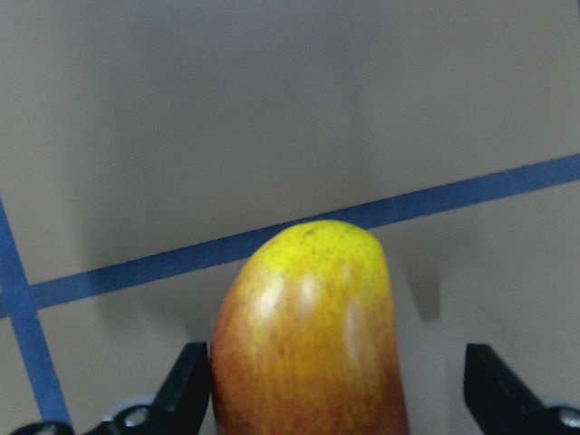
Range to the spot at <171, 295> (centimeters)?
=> ~16.0 cm.
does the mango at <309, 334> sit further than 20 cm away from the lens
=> No.
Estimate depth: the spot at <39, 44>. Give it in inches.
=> ~5.9 in.
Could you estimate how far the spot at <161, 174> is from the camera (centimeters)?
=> ~15.6 cm.
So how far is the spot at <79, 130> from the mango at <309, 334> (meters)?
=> ~0.110 m.
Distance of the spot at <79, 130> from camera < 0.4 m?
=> Yes.
